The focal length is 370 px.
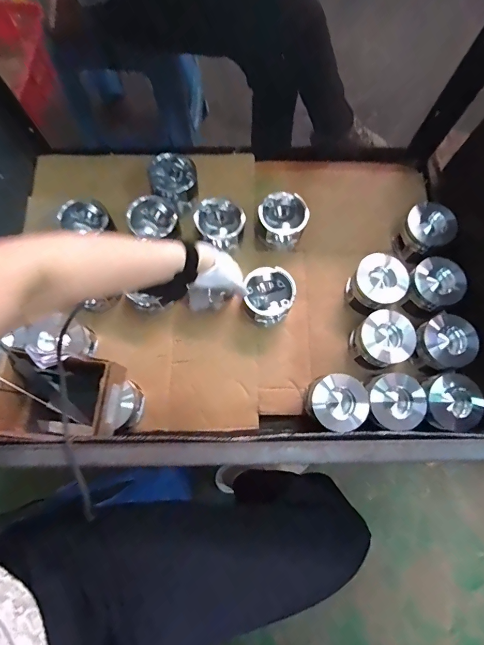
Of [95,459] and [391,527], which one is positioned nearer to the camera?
[95,459]

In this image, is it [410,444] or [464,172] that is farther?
[464,172]

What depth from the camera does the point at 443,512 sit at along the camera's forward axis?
3.302ft

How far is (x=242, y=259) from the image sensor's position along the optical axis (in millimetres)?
944

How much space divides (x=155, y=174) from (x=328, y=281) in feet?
1.645

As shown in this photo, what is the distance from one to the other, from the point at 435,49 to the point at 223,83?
0.721 meters

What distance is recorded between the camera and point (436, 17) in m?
1.169

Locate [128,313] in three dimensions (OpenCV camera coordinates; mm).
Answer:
(-271, -20, 872)

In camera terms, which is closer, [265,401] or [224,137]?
[265,401]

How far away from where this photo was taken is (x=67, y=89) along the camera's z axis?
89.5 centimetres

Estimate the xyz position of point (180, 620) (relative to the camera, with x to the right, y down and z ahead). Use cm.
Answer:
(-6.9, 33.4, 41.0)

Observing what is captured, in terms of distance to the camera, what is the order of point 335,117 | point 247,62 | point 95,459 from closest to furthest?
point 95,459, point 247,62, point 335,117

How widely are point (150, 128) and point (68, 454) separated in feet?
3.217

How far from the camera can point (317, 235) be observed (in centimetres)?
91.3

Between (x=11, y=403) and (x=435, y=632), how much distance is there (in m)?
1.112

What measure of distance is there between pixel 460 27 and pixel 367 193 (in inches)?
30.80

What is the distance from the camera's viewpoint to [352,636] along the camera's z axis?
2.937ft

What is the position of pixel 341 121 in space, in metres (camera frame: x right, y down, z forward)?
(0.254, -0.517, 0.939)

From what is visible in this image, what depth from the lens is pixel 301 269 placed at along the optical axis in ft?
2.984

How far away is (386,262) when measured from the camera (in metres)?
0.801

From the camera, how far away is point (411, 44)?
123.0 cm

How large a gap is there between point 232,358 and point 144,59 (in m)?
0.749

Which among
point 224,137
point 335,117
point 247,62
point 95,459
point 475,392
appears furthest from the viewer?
point 224,137
